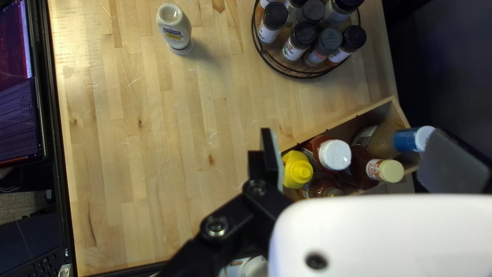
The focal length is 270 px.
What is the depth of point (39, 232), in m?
0.749
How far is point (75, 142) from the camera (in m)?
0.573
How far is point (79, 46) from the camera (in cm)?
58.6
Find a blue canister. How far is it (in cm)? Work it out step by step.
Location: (410, 138)
Opposite edges: (414, 127), (414, 151)
Apparent span = 151 − 127 = 24 px
Actual span ≈ 3.7 cm
Depth = focal length × actual span ÷ apparent span = 270 × 3.7 ÷ 24 = 41.6 cm
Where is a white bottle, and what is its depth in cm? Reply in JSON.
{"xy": [173, 21], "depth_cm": 47.8}
